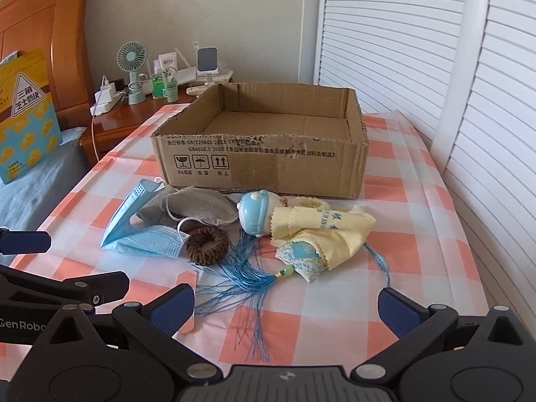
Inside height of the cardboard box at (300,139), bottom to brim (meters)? 0.065 meters
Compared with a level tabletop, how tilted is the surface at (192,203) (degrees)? 4°
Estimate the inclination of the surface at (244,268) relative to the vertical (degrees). 84°
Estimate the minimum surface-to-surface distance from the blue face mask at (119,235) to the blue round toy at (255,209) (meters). 0.054 meters
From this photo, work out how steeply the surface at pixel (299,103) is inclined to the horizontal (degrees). 85°
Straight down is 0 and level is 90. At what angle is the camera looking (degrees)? 51°
